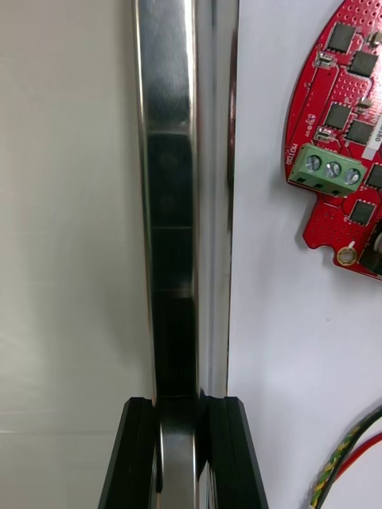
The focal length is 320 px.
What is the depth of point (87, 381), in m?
0.118
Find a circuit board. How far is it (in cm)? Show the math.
Pixel: (342, 143)
Opposite edges: (333, 15), (333, 250)
Size in the image = 250 - 15 = 235 px
Physical size: about 6.6 cm
Distance = focal length * physical size / size in the image = 320 * 6.6 / 235 = 9.0 cm
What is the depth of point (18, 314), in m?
0.109
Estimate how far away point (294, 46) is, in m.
0.086
